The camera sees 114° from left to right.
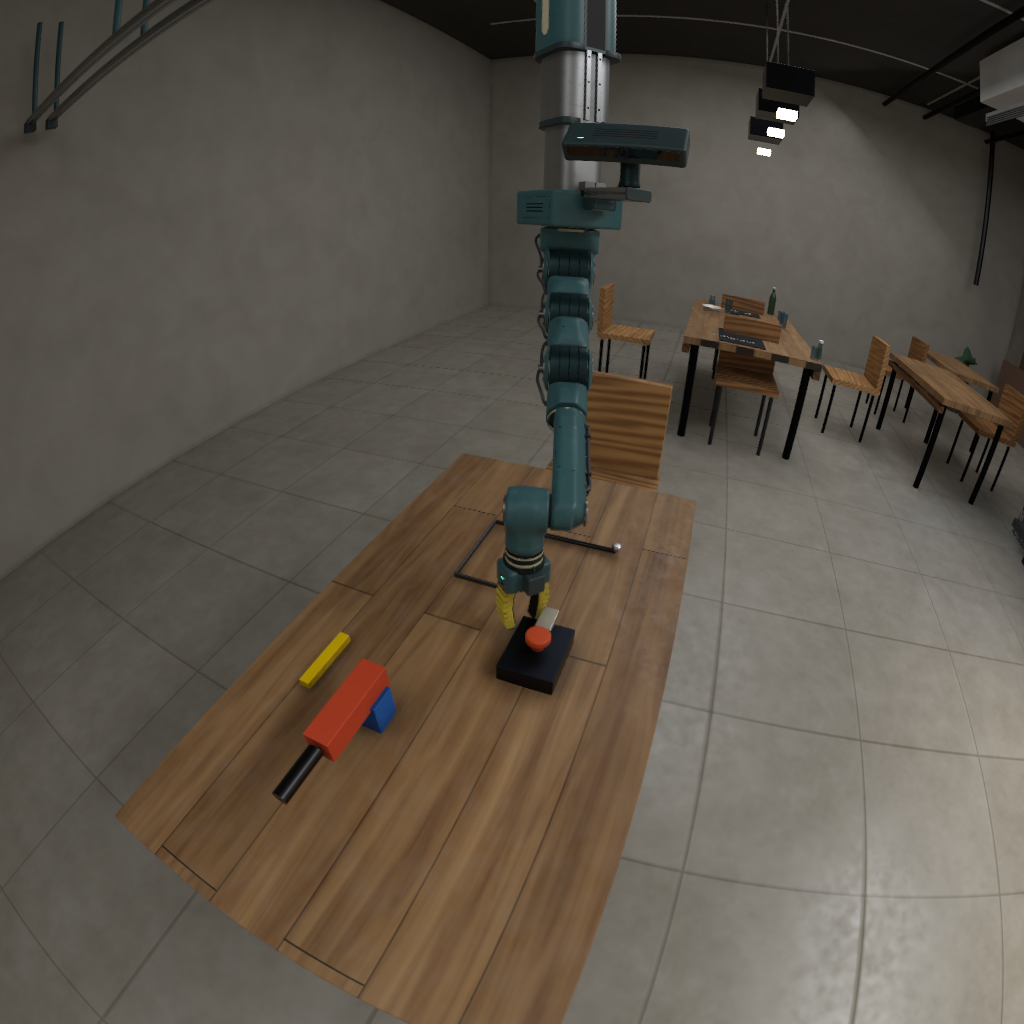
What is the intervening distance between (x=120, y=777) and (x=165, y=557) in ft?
4.24

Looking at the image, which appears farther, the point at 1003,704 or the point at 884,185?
the point at 884,185

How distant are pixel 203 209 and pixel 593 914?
4.14 meters

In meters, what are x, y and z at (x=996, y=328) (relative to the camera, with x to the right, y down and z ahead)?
(6.896, -2.612, 4.635)

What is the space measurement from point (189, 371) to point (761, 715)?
3938mm

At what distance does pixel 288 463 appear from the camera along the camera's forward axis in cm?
307.0

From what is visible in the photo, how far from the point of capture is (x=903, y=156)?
13.614 ft

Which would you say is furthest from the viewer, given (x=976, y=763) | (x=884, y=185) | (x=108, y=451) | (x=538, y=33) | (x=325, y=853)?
(x=884, y=185)

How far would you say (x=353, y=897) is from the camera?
0.51 meters

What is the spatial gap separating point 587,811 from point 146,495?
3.27m

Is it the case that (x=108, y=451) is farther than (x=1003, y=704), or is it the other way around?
(x=108, y=451)

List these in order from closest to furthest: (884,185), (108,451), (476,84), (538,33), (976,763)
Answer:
(538,33), (976,763), (108,451), (884,185), (476,84)

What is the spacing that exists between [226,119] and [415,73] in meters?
2.82

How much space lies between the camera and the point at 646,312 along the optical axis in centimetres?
678.4

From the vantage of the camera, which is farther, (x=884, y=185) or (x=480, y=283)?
(x=480, y=283)

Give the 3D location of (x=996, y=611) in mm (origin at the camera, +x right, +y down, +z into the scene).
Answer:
(2652, 545, 1879)

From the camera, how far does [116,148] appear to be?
6.229 feet

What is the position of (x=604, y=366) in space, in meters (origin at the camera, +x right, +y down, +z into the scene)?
(0.914, -1.438, 4.879)

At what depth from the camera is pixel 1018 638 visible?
1695 millimetres

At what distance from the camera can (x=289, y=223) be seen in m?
3.54

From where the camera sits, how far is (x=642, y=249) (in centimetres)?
632.8

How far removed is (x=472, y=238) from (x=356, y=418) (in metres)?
4.34

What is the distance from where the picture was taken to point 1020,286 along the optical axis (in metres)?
4.15
